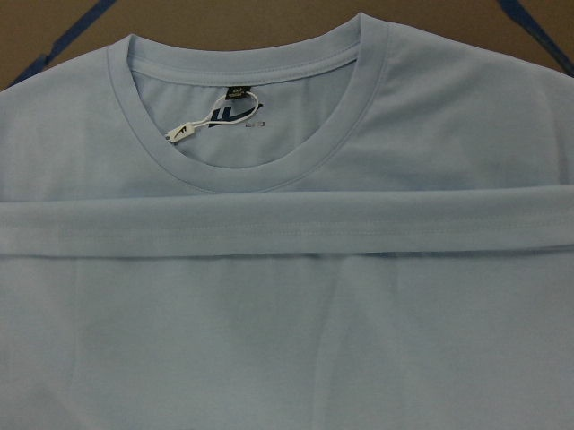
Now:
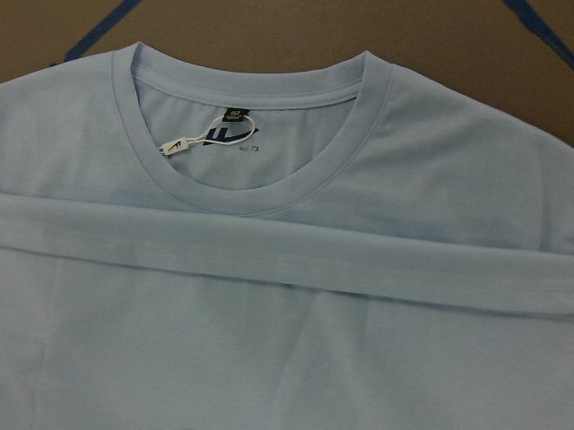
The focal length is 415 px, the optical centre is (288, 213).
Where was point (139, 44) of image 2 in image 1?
[132, 36]
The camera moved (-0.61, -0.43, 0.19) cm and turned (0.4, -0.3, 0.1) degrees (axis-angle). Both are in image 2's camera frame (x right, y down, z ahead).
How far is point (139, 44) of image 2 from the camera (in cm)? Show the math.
Match in image 1: (132, 36)
Lens distortion: small
Corrected for the turn = (132, 36) rotated by (-0.4, 0.3, -0.1) degrees = (135, 40)
Parallax in x = 135 - 139 = -4 px, too small to triangulate
Depth by eye ≈ 29.3 cm
